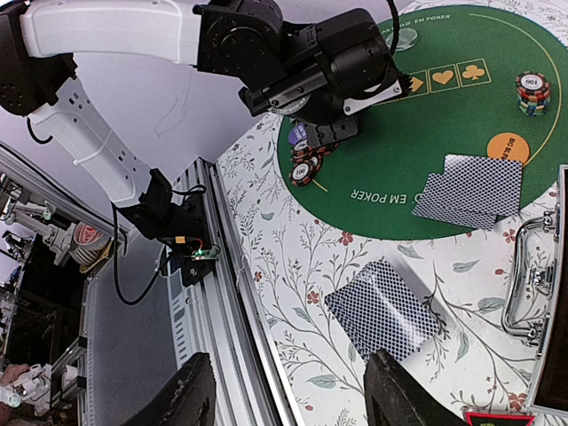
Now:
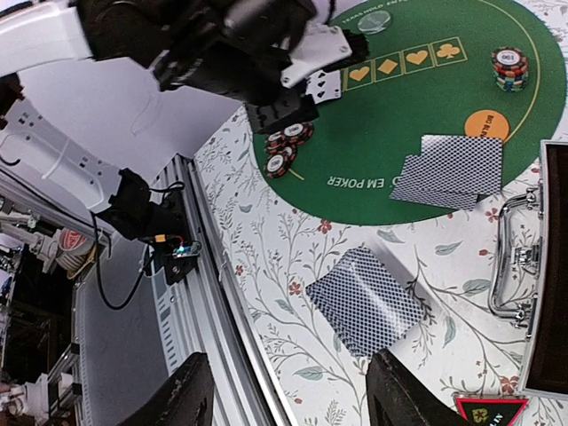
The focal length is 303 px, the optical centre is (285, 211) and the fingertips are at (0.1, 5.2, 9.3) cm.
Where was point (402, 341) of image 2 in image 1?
[416, 354]
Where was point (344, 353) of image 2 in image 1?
[359, 363]
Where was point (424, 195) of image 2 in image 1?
[445, 213]
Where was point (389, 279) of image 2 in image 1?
[407, 292]
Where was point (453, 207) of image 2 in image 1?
[473, 226]
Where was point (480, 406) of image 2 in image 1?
[488, 420]
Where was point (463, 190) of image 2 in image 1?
[483, 210]
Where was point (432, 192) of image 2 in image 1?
[453, 210]
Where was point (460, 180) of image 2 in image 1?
[480, 200]
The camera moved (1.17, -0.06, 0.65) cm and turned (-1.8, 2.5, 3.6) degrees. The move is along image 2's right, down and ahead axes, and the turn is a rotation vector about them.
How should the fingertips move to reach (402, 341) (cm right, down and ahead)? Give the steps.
Same point in image 1: (416, 354)
Lens distortion: too large to triangulate
Estimated depth ≈ 23.2 cm
Right of the camera ≈ 10.1 cm
Down from the camera ≈ 11.3 cm
From the fingertips = (right, down, depth) - fingertips = (10.1, 11.3, 23.2) - (0.1, 5.2, 9.3) = (10.0, 6.1, 13.9) cm
Would closing now pinch that exact spot? no
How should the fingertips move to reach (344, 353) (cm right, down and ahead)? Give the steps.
Same point in image 1: (359, 363)
Lens distortion: too large to triangulate
Estimated depth ≈ 25.8 cm
Right of the camera ≈ 5.5 cm
Down from the camera ≈ 13.3 cm
From the fingertips = (right, down, depth) - fingertips = (5.5, 13.3, 25.8) - (0.1, 5.2, 9.3) = (5.4, 8.1, 16.5) cm
Would closing now pinch that exact spot? no
